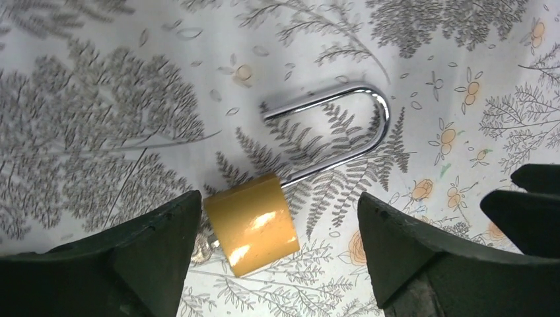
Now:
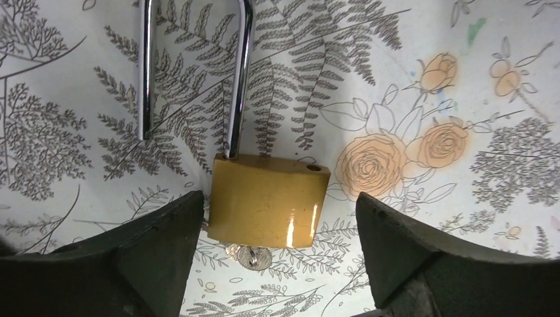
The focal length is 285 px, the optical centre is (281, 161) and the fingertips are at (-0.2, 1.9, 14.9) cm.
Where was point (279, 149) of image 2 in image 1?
[320, 224]
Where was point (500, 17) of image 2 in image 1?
[457, 164]
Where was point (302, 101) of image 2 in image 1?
[344, 195]
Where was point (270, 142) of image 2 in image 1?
[316, 219]
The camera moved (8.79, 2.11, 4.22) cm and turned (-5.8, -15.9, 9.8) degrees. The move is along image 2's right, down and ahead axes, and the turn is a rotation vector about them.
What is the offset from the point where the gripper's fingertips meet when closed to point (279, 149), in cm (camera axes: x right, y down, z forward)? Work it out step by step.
Same point in image 1: (320, 224)
Lens distortion: small
Corrected for the turn = (320, 224) rotated by (5.8, 15.9, -9.8) degrees = (413, 183)
Parallax in x = 413 − 279 = 134 px
Pixels from centre = 413 − 281 = 132 px
Depth = (focal length × move right − pixels from centre × move ahead) / parallax = (285 × 8.79 − 132 × 4.22) / 134 = (2505.15 − 557.04) / 134 = 1948.11 / 134 = 14.5 cm
Right of the camera = (x − centre x) × depth / focal length = (279 − 281) × 14.5 / 285 = -0.1 cm
Down from the camera = (y − centre y) × depth / focal length = (149 − 161) × 14.5 / 285 = -0.6 cm
From the fingertips = (right, down, depth) − fingertips = (-0.1, -0.6, 14.5) − (-0.2, 1.9, 14.9) = (0.1, -2.5, -0.4) cm
Is that point where the fingertips would close? no
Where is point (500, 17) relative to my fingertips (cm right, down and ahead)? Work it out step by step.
Same point in image 1: (457, 164)
Lens distortion: small
Corrected for the turn = (457, 164) rotated by (5.8, 15.9, -9.8) degrees = (590, 86)
Parallax in x = 590 − 500 = 90 px
Pixels from centre = 590 − 281 = 309 px
Depth = (focal length × move right − pixels from centre × move ahead) / parallax = (285 × 8.79 − 309 × 4.22) / 90 = (2505.15 − 1303.98) / 90 = 1201.17 / 90 = 13.3 cm
Right of the camera ≈ 10.4 cm
Down from the camera ≈ -6.8 cm
From the fingertips = (right, down, depth) − fingertips = (10.4, -6.8, 13.3) − (-0.2, 1.9, 14.9) = (10.6, -8.7, -1.6) cm
Is that point where the fingertips would close? no
